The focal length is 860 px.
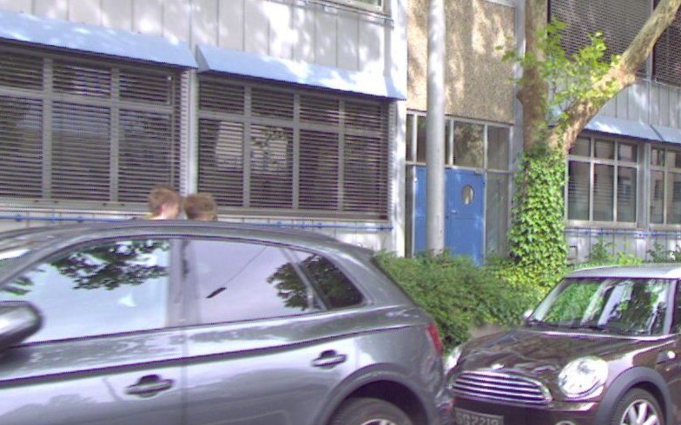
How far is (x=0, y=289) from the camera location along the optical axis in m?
3.60

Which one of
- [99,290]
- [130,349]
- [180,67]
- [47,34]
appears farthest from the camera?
[180,67]

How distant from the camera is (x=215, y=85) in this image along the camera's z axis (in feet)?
45.8

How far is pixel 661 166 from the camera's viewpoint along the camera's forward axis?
22.1m

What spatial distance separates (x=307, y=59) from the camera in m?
15.1

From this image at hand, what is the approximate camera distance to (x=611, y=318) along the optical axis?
6538 mm

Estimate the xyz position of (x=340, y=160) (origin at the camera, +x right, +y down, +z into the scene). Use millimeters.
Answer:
(21, -920, 15703)

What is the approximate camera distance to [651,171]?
21415mm

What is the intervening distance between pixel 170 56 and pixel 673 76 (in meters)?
14.6

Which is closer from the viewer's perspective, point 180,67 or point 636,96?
point 180,67

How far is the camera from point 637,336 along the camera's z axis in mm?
6102

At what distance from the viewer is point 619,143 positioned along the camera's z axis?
20.9 meters

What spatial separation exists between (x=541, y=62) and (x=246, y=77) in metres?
4.80

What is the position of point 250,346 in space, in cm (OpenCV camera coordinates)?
(-42, 62, 411)

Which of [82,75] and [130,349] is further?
[82,75]

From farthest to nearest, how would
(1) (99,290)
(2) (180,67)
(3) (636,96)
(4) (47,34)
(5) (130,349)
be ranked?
(3) (636,96)
(2) (180,67)
(4) (47,34)
(1) (99,290)
(5) (130,349)

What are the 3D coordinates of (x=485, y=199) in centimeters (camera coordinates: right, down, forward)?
(320, -29, 1867)

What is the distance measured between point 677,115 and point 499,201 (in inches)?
246

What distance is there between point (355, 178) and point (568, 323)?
30.0 ft

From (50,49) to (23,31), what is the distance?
2.39 feet

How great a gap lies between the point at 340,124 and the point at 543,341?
390 inches

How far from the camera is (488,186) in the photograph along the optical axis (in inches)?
782

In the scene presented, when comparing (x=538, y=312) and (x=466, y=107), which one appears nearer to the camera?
(x=538, y=312)
